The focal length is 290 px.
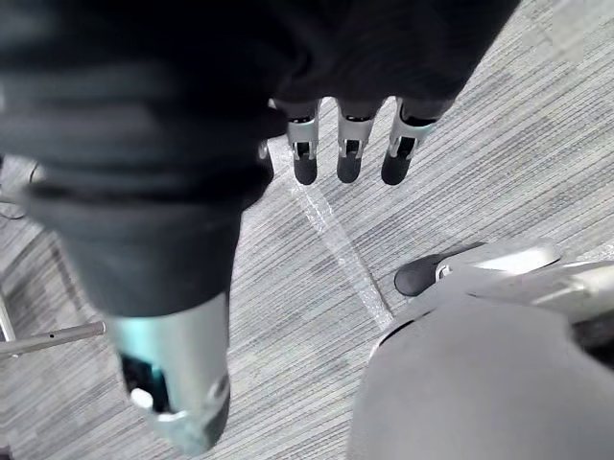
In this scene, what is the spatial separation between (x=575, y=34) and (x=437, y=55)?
0.704 meters

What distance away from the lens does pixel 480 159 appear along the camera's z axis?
0.541 metres

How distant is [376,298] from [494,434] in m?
0.546

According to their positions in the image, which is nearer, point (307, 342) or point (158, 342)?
point (158, 342)

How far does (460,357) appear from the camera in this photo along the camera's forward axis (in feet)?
0.310

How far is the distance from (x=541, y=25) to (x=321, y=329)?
0.708 metres

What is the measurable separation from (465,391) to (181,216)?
0.088 meters

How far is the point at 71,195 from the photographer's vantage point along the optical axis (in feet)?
0.161

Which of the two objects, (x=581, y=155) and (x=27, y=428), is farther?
(x=27, y=428)

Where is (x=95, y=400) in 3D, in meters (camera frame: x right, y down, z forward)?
(-0.608, 0.480, 0.871)

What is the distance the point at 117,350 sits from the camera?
65 mm

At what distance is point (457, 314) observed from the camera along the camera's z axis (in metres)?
0.118

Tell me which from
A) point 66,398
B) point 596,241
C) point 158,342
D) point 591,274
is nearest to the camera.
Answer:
point 158,342

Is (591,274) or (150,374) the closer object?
(150,374)

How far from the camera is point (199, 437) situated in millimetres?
74

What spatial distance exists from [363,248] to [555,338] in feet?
1.740

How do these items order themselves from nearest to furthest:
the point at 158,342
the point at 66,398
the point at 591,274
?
the point at 158,342 → the point at 591,274 → the point at 66,398

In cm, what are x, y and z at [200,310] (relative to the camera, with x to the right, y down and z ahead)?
(-2.2, 1.6, 6.5)

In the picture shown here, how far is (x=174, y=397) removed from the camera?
6.6 centimetres

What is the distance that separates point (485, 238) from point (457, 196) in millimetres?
91

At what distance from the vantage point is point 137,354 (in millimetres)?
62

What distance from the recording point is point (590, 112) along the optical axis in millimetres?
492

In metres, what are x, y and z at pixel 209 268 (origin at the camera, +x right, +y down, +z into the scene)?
(-0.019, 0.006, 0.062)
